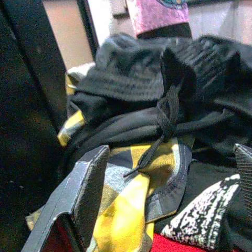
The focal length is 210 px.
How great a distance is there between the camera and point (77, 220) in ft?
0.233

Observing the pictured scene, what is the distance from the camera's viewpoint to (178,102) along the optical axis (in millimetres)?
162

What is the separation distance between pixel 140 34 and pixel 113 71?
0.988m

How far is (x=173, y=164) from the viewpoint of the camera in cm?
15.7

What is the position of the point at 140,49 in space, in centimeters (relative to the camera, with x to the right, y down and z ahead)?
(1.5, -7.6, 21.3)

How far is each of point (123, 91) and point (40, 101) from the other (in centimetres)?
18.3

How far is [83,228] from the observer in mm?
76

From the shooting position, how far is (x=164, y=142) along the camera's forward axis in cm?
16.7

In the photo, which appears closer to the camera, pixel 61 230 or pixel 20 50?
pixel 61 230

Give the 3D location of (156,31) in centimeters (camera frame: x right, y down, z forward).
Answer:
(15.7, -48.3, 108.9)

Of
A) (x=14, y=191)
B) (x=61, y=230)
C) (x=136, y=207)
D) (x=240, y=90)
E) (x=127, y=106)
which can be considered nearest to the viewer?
(x=61, y=230)

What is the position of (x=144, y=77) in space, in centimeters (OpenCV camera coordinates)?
(1.8, -4.6, 20.8)

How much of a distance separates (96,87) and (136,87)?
0.142ft

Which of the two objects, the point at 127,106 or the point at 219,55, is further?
the point at 127,106

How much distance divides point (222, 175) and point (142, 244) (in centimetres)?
8.3

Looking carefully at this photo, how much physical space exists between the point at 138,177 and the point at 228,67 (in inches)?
4.38

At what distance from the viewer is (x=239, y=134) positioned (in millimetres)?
171

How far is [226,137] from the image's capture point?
0.174 meters

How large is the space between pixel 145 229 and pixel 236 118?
113 mm

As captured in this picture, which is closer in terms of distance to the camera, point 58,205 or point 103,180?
point 58,205

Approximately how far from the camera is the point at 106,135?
187mm

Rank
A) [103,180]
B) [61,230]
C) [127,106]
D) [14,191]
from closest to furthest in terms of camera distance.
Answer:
[61,230] → [103,180] → [127,106] → [14,191]

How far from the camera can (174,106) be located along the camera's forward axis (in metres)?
0.161
